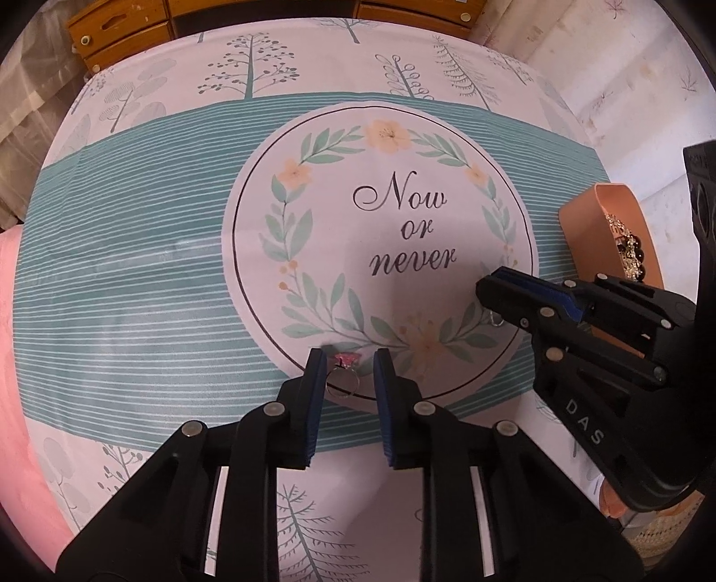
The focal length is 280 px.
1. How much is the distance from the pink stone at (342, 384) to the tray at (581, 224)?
about 8.2 inches
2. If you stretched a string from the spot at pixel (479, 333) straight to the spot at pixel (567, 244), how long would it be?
about 4.9 inches
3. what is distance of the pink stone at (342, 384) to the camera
about 5.0 inches
